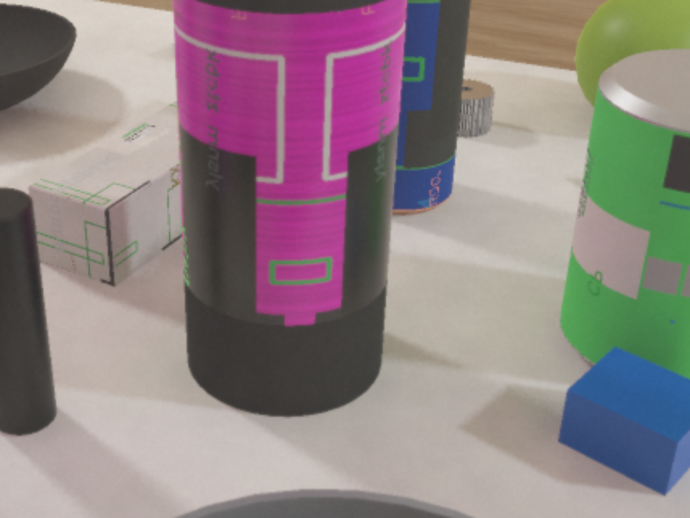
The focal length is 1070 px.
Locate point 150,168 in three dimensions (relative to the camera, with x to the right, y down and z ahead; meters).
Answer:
(-0.087, -0.040, 0.471)

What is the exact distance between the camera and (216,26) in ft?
1.047

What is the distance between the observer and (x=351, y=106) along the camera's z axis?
333 millimetres

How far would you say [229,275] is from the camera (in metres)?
0.363

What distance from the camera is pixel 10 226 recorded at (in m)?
0.330

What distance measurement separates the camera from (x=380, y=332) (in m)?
0.401

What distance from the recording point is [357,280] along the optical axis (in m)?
0.371

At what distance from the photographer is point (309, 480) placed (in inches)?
14.23

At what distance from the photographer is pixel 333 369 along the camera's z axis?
384 millimetres

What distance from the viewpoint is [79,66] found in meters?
0.679

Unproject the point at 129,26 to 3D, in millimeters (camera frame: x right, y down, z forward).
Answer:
(-153, -166, 749)
